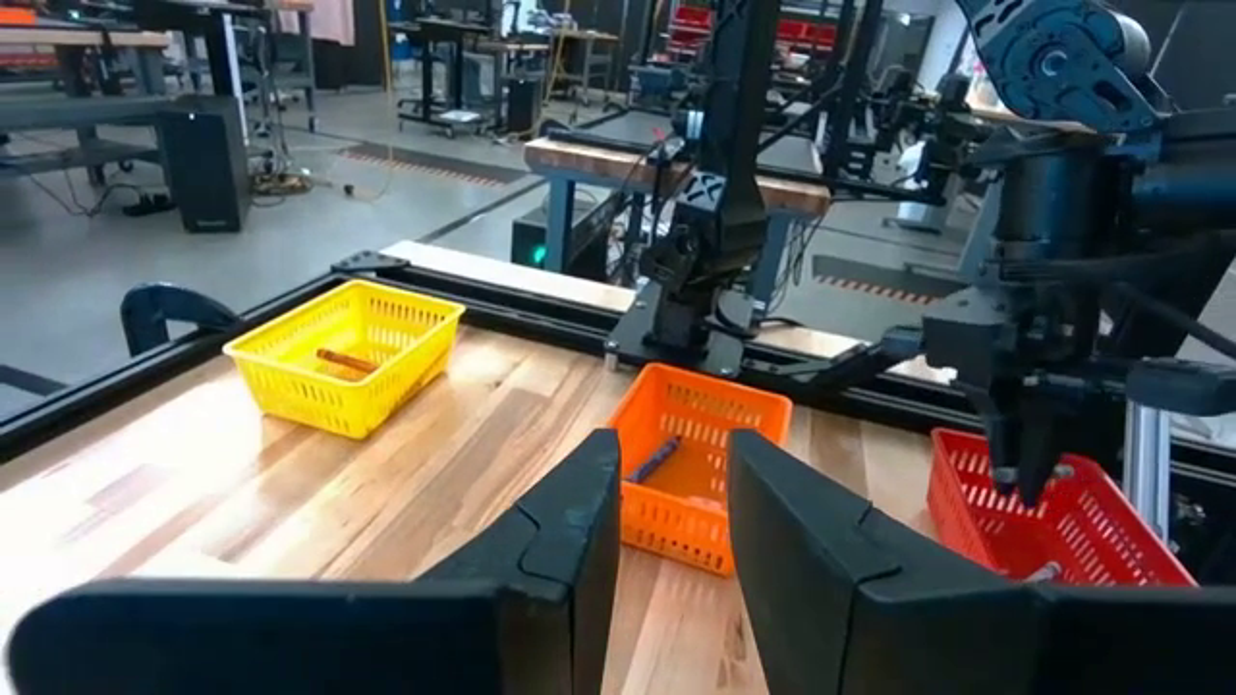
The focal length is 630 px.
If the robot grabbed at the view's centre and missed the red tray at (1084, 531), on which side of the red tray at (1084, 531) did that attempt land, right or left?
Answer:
left
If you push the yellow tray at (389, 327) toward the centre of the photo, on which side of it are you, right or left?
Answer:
left
